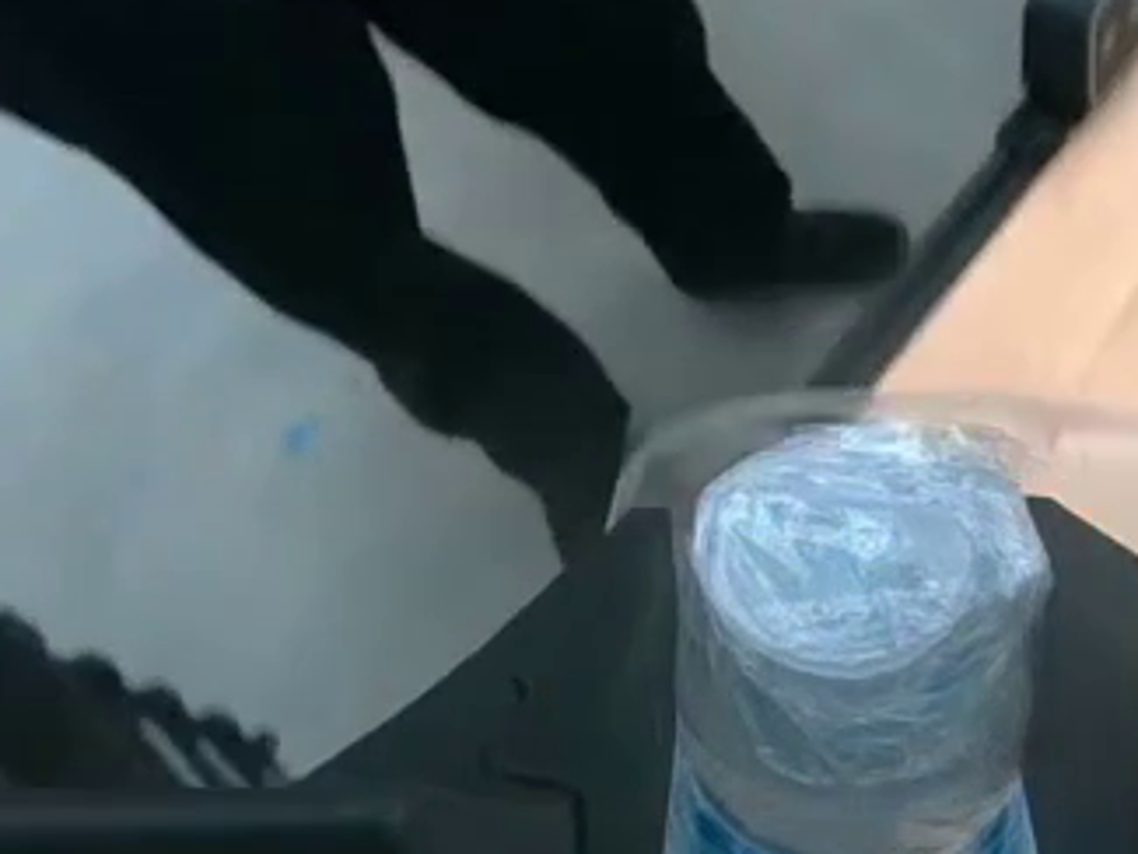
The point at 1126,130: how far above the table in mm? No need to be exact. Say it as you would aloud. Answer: zero millimetres
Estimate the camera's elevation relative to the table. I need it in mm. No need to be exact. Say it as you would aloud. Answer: three hundred forty-one millimetres
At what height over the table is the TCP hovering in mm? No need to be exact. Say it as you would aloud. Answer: two hundred thirty-seven millimetres
